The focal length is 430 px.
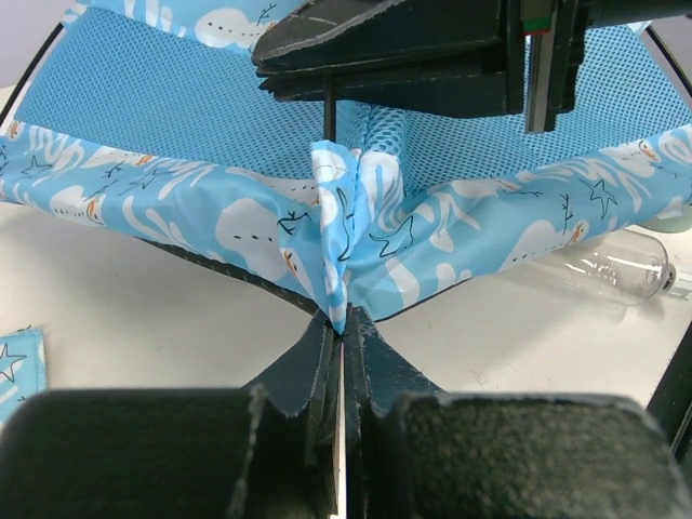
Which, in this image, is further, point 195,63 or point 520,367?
point 520,367

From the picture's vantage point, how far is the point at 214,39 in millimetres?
271

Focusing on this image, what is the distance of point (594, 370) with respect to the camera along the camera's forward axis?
1.208 ft

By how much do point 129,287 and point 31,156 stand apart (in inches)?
4.88

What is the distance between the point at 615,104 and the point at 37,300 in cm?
42.3

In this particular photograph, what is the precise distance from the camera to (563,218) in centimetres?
19.8

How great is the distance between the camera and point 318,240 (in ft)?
0.472

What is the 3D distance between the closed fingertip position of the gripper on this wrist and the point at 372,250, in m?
0.025

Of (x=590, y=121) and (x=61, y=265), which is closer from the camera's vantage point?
(x=590, y=121)

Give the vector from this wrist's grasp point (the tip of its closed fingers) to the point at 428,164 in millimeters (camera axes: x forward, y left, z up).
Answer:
(49, -39, 64)

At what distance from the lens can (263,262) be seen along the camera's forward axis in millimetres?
167

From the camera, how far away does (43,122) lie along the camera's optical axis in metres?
0.271

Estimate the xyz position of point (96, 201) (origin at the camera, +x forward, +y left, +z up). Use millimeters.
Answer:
(219, 131, 34)

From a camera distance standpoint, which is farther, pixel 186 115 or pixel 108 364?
pixel 108 364

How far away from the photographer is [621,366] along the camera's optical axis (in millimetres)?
375

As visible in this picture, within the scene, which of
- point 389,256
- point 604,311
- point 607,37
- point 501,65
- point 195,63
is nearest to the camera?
point 501,65

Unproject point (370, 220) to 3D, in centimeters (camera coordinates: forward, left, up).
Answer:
(14.4, -0.7, 1.6)

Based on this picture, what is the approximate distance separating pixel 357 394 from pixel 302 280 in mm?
76

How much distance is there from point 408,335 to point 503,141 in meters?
0.198

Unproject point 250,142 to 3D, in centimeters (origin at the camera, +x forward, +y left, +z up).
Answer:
(23.6, 5.5, 6.9)

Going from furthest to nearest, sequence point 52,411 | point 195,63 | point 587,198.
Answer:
point 195,63
point 587,198
point 52,411

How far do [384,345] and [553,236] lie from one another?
0.430 feet

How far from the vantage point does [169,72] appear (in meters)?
0.272

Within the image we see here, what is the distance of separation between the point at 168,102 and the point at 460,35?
0.210 m

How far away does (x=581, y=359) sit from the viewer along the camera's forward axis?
373 millimetres

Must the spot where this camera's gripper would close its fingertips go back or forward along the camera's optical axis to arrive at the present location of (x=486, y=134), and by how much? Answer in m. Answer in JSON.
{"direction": "forward", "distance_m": 0.059}

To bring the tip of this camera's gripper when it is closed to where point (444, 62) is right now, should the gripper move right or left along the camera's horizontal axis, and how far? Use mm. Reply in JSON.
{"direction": "right", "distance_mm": 31}
